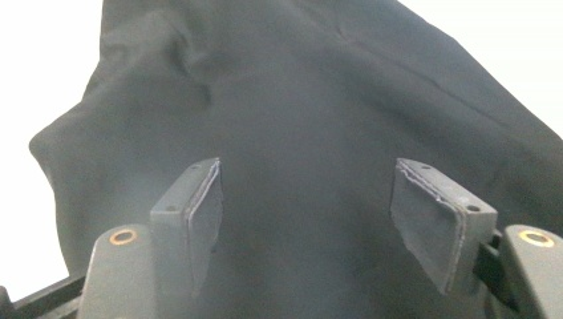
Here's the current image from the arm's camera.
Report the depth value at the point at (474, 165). ~16.0cm
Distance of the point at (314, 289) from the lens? ~15.2cm
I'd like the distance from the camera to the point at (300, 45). ~18.7cm
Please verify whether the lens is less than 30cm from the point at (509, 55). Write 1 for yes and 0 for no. 1
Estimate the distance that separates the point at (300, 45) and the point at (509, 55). ~12.3cm
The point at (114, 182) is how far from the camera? ~16.4cm
